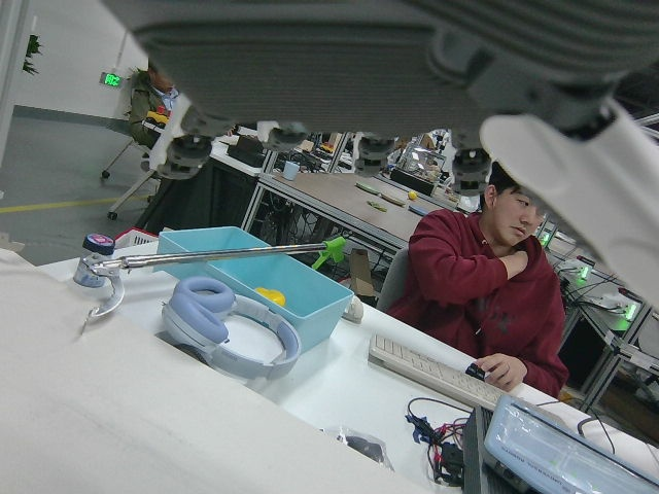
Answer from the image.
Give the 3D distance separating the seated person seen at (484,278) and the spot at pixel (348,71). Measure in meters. 1.105 m
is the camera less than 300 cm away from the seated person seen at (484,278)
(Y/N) Y
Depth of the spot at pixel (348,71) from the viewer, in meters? 0.079 m
